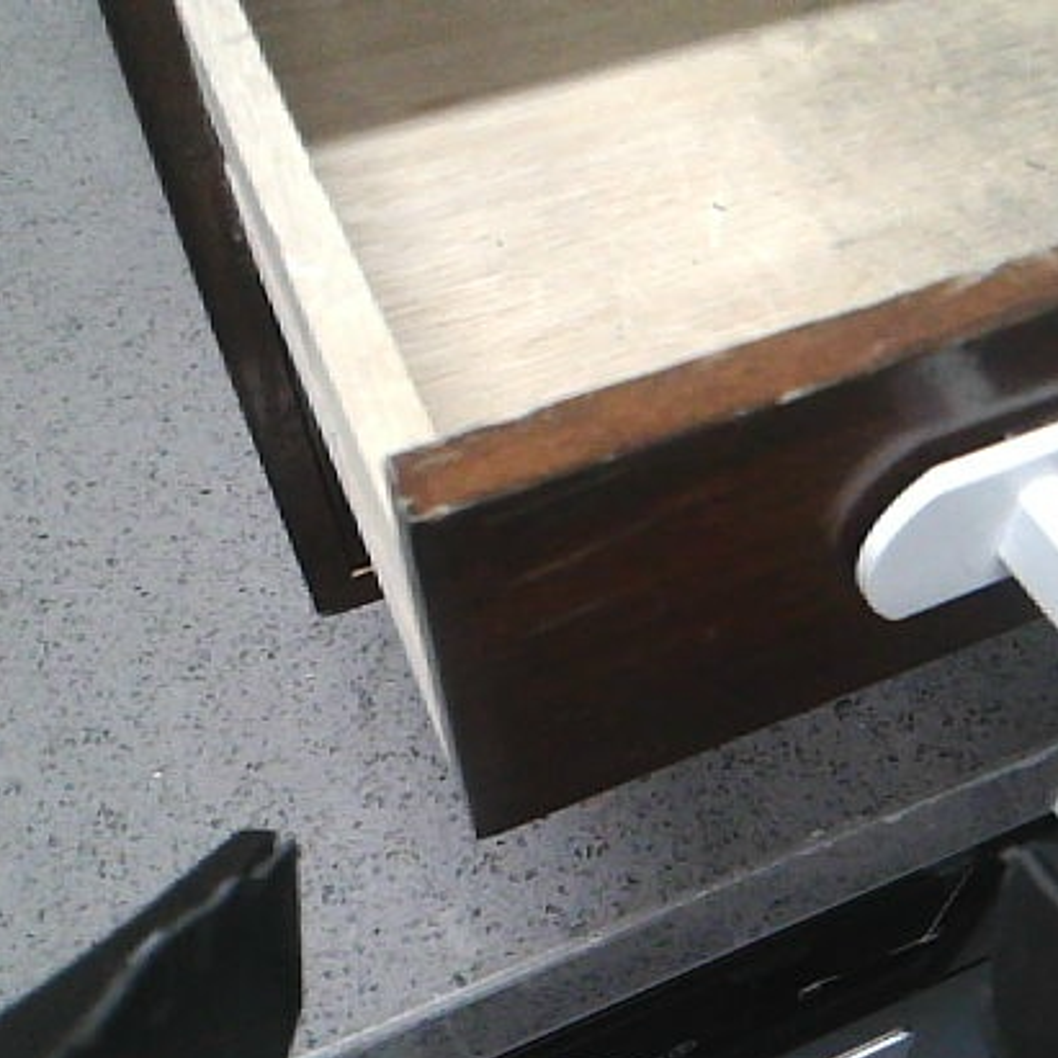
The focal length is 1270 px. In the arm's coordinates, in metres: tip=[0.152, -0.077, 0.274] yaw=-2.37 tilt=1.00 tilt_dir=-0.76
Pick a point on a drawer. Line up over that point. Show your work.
Drawer: pixel (678, 552)
Spot straight below the gripper: below the picture
Error right in the picture ~ 0.003 m
Error up in the picture ~ 0.049 m
Picture right, in the arm's axes = (cos(yaw), sin(yaw)) = (cos(-2.37), sin(-2.37)) = (-0.717, -0.697)
Picture up, in the arm's axes = (-sin(yaw), cos(yaw)) = (0.697, -0.717)
Move = error right * picture right + error up * picture up = 0.003 * (-0.717, -0.697) + 0.049 * (0.697, -0.717) = (0.032, -0.037) m
Goal = tip + move = (0.152, -0.077) + (0.032, -0.037) = (0.184, -0.114) m
Length of the move = sqrt(0.032**2 + (-0.037)**2) = 0.049 m
Lined up before the move (within 0.02 m)? 0.049 >= 0.02, so no
